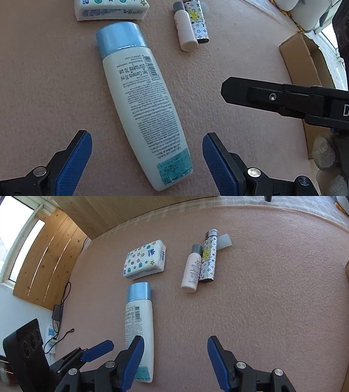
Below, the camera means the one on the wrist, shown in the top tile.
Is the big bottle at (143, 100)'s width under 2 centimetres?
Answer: nope
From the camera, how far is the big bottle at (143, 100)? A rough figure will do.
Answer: 0.14 metres
